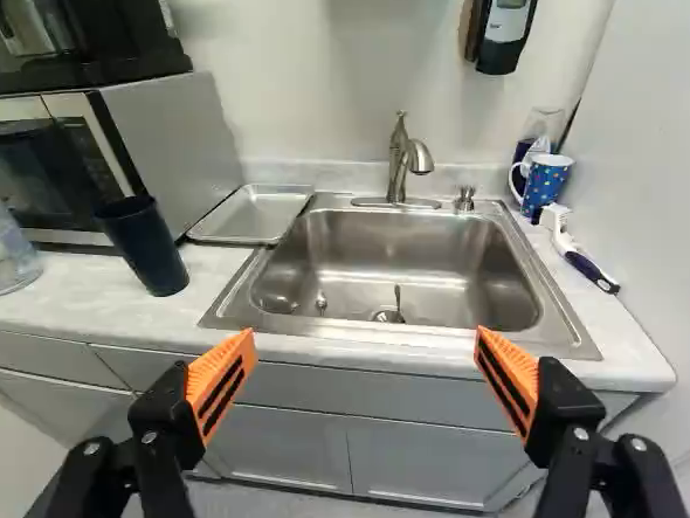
Compute the depth of the steel sink at (387,260) in camera coordinates. (Unit: centimetres)
About 77.6cm

In this picture, how far from the camera is the surface at (602,291)? (Unit: centimetres)
About 44.0cm

How much further from the camera does the surface at (561,227) appear to be than the surface at (116,342)? (Unit: centimetres)
About 12.6cm

